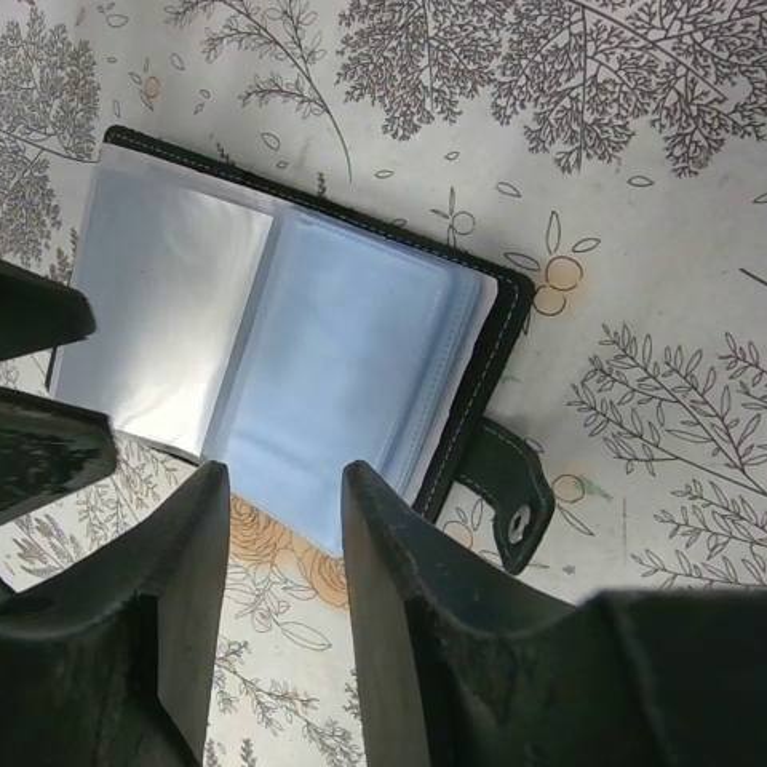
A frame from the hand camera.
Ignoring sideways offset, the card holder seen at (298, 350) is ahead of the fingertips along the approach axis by 2.6 in.
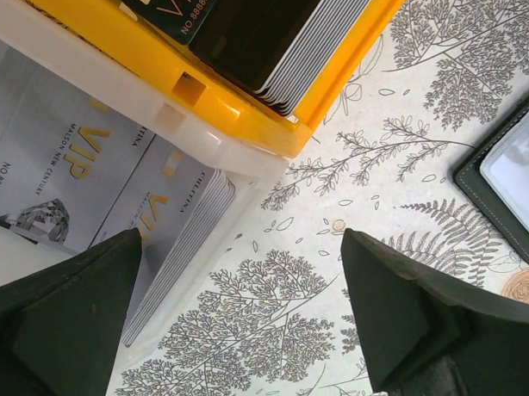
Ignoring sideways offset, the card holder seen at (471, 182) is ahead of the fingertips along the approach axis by 2.3 in.
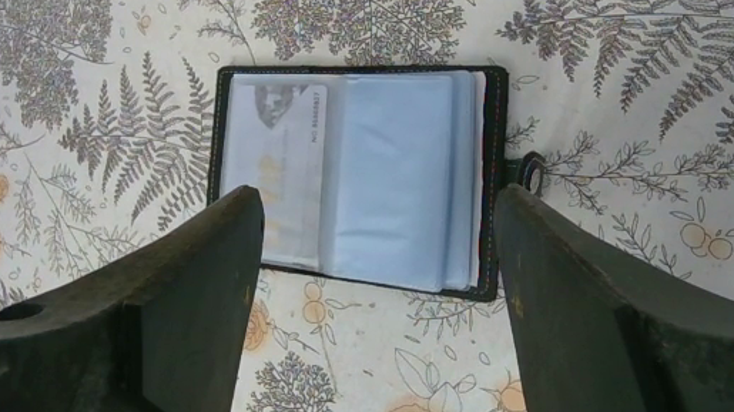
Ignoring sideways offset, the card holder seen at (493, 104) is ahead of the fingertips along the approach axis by 3.9 in.
